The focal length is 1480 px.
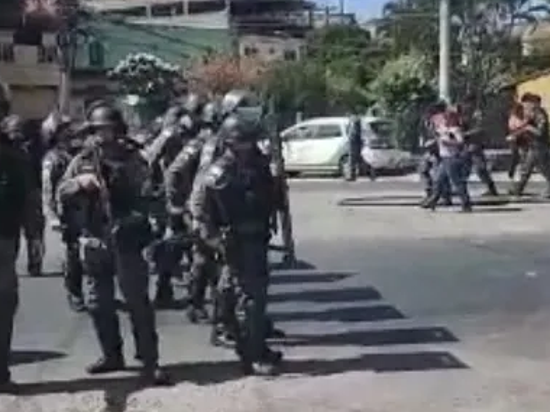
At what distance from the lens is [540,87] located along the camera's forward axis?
45156 millimetres

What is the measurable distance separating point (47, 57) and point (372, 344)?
60.2 m

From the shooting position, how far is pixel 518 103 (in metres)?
25.4

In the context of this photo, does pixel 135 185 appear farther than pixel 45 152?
No

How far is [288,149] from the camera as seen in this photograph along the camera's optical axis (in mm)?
37277

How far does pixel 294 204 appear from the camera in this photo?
24.1 metres

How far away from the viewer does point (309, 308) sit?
37.5 feet

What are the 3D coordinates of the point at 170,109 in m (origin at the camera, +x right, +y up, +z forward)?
(-0.89, 0.83, 12.61)

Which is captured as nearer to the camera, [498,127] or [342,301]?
[342,301]

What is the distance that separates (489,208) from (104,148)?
13.5 m

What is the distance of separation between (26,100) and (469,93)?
28069 mm

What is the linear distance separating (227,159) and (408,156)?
2929 centimetres

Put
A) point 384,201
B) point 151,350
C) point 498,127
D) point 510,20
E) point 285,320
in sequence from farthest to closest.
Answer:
1. point 510,20
2. point 498,127
3. point 384,201
4. point 285,320
5. point 151,350

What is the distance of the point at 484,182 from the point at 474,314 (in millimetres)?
15010

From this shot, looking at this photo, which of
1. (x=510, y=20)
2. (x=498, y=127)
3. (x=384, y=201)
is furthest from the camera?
(x=510, y=20)

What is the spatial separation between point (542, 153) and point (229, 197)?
15.5 meters

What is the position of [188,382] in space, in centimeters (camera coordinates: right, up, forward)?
(-49, -101, 842)

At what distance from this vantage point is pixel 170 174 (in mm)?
10914

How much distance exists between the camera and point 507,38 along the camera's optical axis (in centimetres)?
5980

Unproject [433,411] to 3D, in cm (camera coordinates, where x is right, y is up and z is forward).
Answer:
(80, -104, 760)

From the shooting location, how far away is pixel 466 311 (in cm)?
1123

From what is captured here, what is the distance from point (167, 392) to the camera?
8123 millimetres
